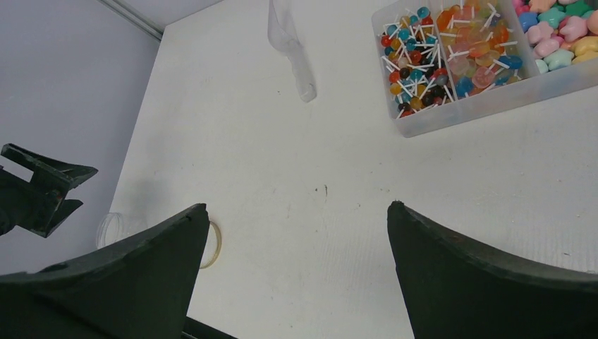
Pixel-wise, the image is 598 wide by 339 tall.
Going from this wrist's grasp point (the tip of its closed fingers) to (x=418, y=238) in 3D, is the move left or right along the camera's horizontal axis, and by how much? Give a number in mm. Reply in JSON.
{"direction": "right", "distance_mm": 44}

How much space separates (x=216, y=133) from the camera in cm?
62.0

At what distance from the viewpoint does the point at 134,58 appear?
86.5 cm

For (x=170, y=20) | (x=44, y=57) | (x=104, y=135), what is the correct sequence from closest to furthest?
(x=44, y=57), (x=104, y=135), (x=170, y=20)

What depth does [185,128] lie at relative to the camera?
686 millimetres

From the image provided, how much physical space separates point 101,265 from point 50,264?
844mm

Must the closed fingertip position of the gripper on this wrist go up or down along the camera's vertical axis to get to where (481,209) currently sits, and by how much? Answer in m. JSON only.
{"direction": "down", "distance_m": 0.022}

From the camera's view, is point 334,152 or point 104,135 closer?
point 334,152

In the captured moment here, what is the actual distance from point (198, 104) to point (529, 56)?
60.0 centimetres

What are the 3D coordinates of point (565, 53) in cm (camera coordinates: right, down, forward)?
(26.0, -11.6, 29.5)

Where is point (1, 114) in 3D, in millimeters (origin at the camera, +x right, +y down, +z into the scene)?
(-627, -122, 635)

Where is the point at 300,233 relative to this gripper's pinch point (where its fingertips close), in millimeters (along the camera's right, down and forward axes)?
(3, 71, 295)

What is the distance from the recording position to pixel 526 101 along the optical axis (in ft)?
1.053

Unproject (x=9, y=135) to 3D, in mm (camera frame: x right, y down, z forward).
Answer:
(-620, -78, 646)

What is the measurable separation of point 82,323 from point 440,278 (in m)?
0.093

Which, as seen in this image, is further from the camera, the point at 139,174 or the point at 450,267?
the point at 139,174

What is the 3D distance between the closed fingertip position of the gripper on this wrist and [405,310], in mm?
265

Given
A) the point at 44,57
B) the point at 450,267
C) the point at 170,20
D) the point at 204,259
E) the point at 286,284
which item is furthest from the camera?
the point at 170,20

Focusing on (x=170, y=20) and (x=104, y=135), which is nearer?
(x=104, y=135)

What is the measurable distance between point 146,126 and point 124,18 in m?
0.326

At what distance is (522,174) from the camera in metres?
0.314

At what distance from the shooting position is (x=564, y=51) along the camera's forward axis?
29.6 centimetres

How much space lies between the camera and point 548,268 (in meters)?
0.075

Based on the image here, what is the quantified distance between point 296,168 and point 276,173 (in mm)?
39

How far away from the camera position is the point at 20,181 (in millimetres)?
431

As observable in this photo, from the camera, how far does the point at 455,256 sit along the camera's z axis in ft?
0.274

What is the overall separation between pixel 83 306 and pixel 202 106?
2.153ft
